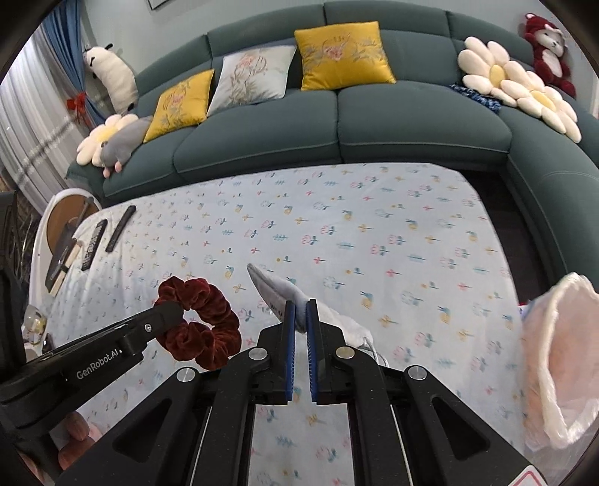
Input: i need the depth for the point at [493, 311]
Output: 207mm
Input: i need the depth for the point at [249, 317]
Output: 281mm
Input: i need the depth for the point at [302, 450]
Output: 174mm
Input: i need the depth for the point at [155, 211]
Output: 480mm
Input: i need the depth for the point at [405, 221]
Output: 316mm
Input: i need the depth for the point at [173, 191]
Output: 506mm
